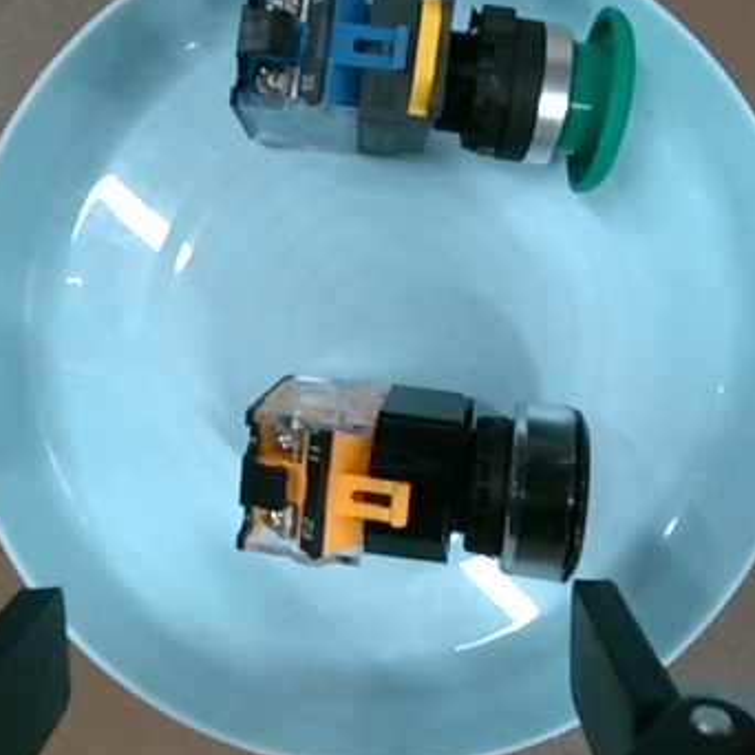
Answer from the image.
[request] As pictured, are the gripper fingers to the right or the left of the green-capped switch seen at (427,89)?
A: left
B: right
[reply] A
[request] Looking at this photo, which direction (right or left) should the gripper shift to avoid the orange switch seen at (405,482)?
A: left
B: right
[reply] A
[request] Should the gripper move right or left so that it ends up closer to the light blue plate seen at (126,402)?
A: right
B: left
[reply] B
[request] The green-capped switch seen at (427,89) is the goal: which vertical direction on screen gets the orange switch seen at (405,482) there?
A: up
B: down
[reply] A
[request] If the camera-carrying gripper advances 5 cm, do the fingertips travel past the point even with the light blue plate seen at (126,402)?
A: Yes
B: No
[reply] A
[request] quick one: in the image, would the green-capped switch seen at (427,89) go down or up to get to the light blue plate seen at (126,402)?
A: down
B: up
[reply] A
